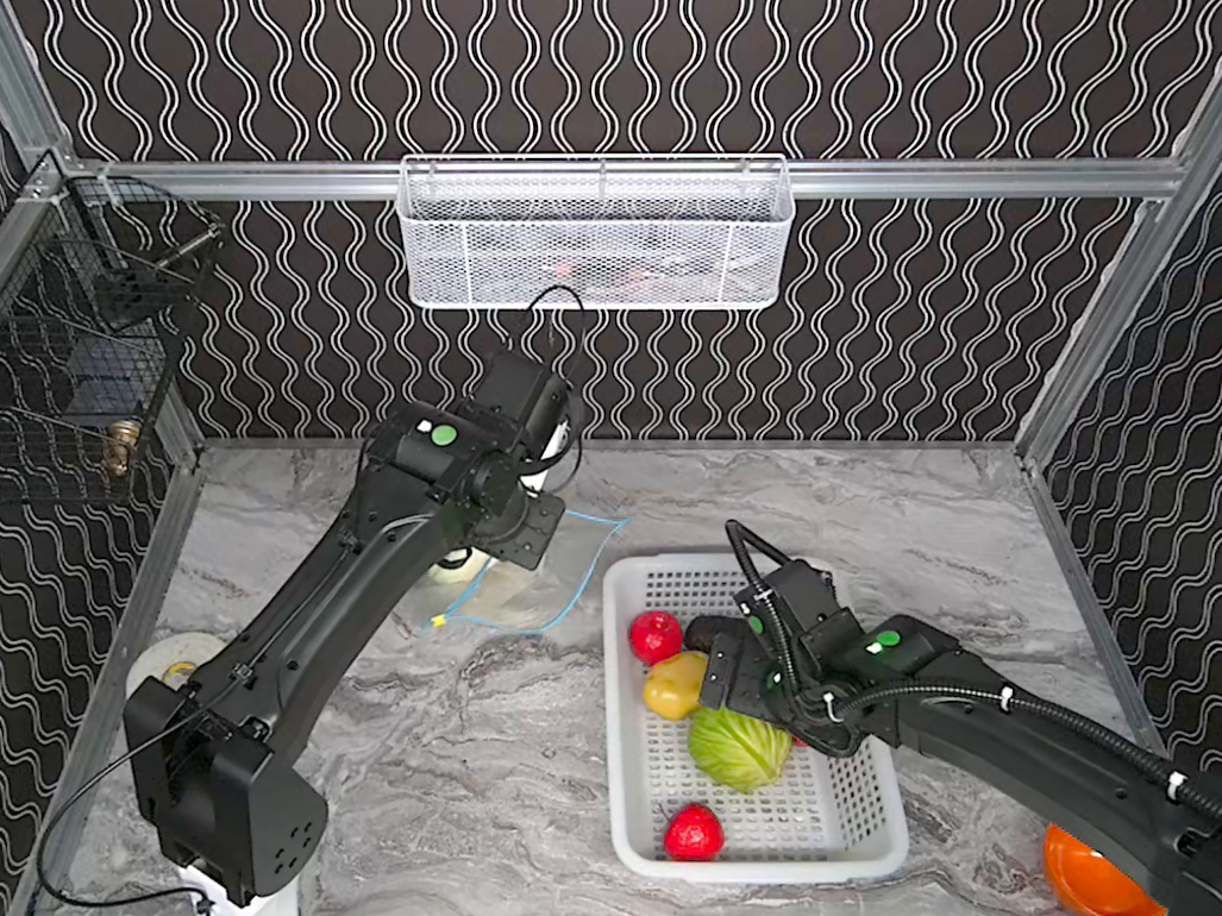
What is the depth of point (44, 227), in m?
0.883
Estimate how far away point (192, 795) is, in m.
0.508
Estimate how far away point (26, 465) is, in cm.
91.1
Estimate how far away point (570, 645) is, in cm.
102.8
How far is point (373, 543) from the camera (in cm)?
52.3
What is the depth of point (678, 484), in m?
1.191
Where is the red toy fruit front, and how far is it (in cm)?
(693, 833), 83.1 cm
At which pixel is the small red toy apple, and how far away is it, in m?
(657, 637), 0.971 m
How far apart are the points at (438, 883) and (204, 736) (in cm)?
40.9
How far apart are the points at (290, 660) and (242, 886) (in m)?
0.132
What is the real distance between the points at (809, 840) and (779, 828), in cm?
3.0
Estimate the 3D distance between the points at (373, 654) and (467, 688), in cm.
12.1
